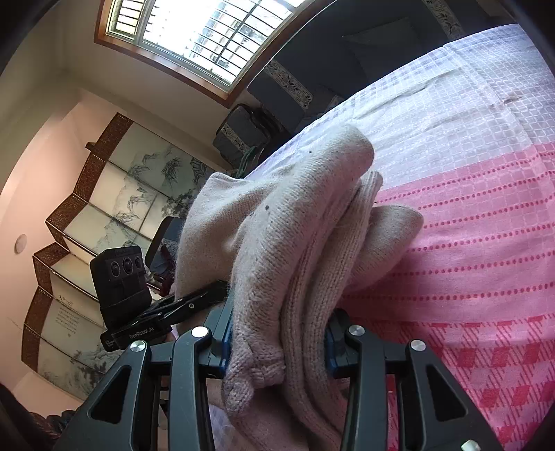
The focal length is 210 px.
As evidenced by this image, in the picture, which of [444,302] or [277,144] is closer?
[444,302]

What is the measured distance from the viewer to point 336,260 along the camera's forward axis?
3.51 inches

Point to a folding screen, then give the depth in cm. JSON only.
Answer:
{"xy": [114, 194], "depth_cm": 169.4}

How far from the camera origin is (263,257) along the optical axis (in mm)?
81

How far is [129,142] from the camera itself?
1677 mm

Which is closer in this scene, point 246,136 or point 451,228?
point 451,228

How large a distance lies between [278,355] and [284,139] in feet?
4.733

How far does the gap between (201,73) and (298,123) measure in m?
1.061

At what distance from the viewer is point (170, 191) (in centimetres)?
196.9

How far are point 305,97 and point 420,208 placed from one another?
127.6 cm

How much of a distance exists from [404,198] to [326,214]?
0.118 meters

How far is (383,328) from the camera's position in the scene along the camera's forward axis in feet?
0.417

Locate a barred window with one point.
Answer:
(194,38)

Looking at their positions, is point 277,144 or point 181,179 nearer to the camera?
point 277,144

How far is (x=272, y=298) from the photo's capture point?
0.080 m

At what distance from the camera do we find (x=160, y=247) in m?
1.588

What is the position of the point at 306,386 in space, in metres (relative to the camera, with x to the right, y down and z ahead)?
(0.013, 0.064, 0.076)

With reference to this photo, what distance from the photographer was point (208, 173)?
2.136 m

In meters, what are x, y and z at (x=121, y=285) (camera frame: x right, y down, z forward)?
(-0.164, 0.050, 0.178)
